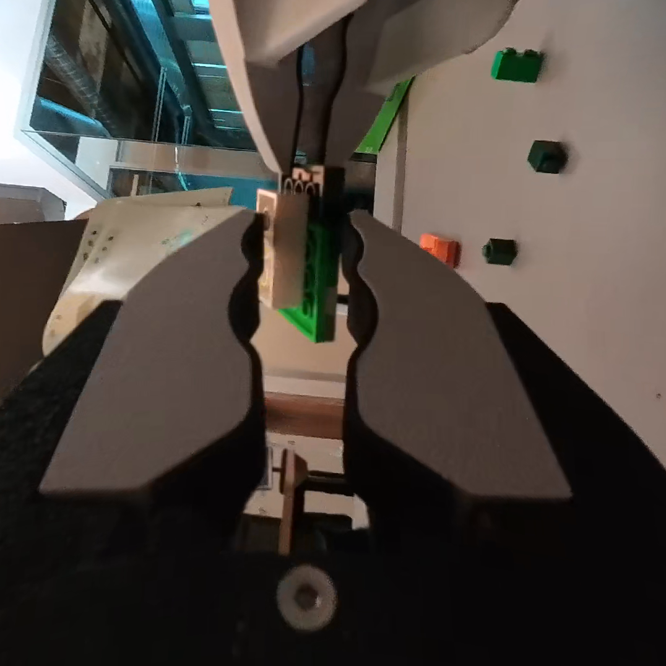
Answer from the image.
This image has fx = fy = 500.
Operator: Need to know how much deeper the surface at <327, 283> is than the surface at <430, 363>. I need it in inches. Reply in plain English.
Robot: By about 2.0 inches.
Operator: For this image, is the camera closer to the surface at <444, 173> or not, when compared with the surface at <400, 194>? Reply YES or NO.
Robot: YES
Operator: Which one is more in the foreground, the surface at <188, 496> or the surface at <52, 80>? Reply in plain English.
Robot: That would be the surface at <188, 496>.
